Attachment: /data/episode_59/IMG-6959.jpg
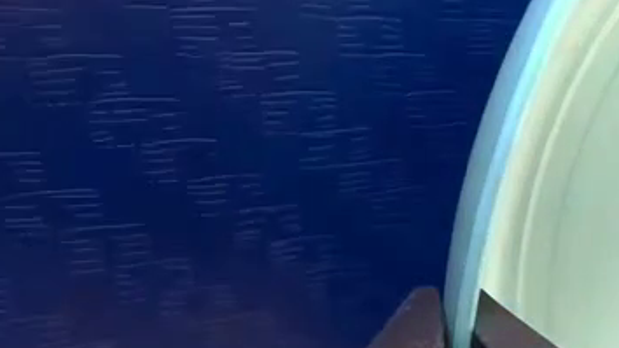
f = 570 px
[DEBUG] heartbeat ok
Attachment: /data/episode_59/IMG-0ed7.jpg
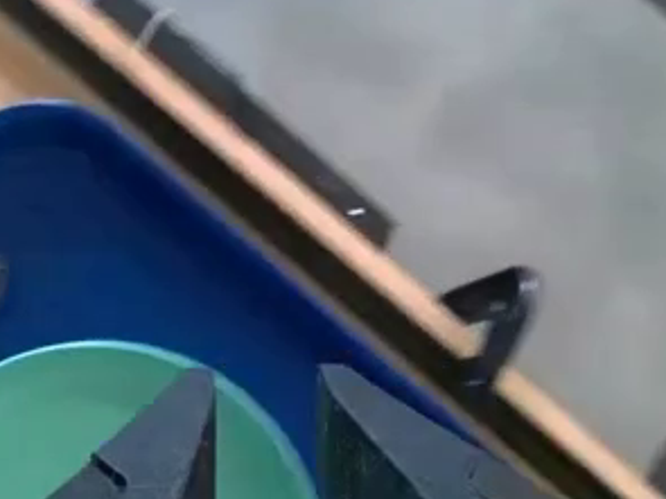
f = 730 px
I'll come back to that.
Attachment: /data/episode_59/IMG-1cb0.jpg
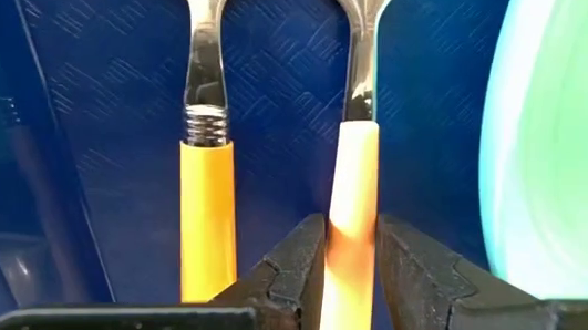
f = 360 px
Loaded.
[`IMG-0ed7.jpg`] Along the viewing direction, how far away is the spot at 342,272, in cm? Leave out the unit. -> 47.4
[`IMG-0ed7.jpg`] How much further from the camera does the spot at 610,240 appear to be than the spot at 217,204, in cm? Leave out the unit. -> 113.3
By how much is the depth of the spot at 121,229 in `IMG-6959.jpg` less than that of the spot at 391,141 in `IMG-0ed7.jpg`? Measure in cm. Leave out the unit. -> 139.5
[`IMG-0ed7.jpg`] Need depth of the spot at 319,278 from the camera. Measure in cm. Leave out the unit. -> 47.5
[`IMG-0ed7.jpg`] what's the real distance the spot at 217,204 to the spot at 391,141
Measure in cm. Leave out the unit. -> 107.8
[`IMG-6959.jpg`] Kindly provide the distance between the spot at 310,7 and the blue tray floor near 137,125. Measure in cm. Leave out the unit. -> 4.2
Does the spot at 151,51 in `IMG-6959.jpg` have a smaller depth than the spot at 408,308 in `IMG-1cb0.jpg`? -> No
